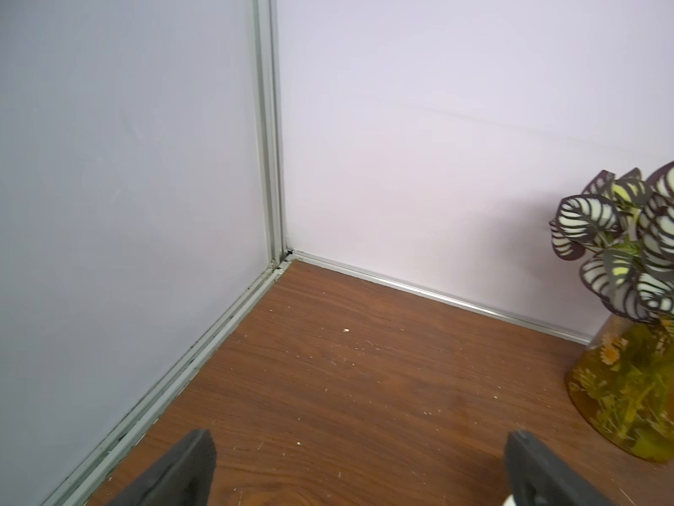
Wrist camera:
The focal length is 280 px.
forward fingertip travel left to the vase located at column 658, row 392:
17.4 cm
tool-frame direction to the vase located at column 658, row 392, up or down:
Down
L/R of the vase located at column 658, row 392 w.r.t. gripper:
Right
